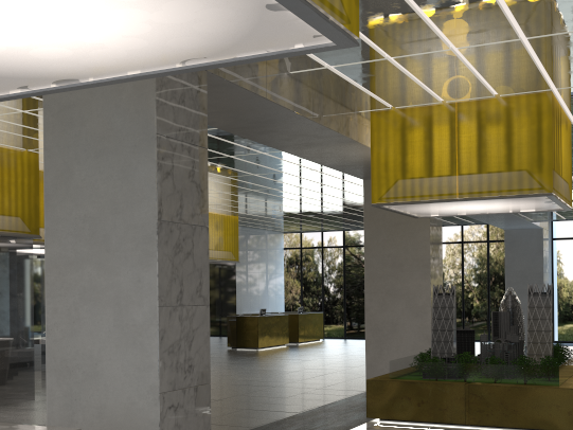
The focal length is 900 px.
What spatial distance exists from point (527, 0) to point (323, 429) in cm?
852

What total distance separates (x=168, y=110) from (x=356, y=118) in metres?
7.58

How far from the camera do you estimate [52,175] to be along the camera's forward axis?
10970mm

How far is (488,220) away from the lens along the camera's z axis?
38.9 m

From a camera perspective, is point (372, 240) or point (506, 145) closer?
point (506, 145)

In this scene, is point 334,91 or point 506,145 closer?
point 334,91

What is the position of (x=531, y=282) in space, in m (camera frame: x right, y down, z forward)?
(10.88, 3.17, 44.29)

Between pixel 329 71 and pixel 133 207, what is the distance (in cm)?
509

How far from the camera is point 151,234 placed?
34.1 ft

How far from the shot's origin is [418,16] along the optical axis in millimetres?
11931

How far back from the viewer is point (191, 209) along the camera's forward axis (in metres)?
11.2

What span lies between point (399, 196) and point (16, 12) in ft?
42.4

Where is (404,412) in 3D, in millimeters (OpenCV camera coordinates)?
(2152, 3726, 17542)

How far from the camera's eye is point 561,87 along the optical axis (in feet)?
54.3

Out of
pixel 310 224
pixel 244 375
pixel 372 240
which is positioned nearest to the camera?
pixel 372 240

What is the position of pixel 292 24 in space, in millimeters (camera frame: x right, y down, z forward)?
(22, -1158, 5780)

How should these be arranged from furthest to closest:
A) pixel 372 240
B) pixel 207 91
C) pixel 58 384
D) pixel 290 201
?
pixel 290 201 → pixel 372 240 → pixel 207 91 → pixel 58 384

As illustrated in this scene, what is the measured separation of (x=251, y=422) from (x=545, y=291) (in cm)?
650

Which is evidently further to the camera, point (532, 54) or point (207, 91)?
point (532, 54)

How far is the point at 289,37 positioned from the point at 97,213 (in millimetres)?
5266

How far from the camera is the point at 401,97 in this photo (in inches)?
659

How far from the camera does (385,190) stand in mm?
17657

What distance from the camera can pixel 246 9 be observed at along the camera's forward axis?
541 centimetres
